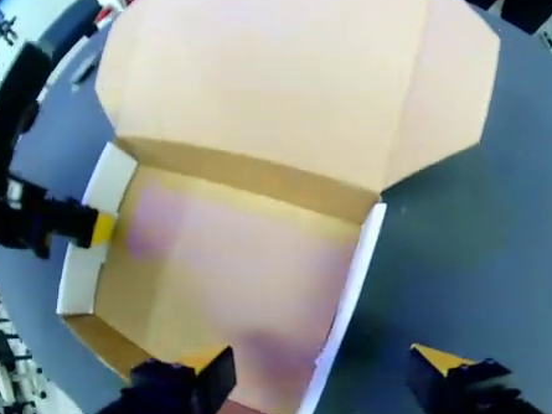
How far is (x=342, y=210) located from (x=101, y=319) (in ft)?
0.696

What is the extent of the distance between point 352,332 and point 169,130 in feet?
0.537

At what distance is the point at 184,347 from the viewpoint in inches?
5.92

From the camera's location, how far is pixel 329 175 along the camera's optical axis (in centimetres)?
12.1

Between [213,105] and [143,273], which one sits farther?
[143,273]

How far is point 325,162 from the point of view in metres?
0.120

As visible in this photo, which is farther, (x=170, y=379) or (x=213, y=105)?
(x=213, y=105)

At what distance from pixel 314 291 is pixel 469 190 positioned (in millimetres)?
131

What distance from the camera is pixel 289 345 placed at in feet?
0.453

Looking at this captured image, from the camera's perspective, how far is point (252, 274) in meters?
0.157

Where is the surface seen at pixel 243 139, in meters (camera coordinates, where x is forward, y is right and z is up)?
(0.129, -0.017, 0.034)

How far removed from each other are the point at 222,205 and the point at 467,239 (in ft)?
0.550

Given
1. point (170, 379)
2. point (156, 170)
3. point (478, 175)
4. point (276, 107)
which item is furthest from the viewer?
point (156, 170)

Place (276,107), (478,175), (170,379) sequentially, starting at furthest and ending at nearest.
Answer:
(478,175), (276,107), (170,379)

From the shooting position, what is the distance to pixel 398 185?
15.9 centimetres

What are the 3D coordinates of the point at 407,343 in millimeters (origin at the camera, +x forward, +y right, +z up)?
(125, 77, -81)

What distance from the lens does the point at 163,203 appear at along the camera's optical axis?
189mm

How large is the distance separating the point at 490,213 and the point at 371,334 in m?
0.122

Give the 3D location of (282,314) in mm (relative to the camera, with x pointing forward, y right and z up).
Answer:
(145, 3, -63)

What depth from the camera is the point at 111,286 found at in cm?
17.8

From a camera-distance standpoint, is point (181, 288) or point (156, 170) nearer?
point (181, 288)

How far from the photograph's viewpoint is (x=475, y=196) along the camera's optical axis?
0.475 feet

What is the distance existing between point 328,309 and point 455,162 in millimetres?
139
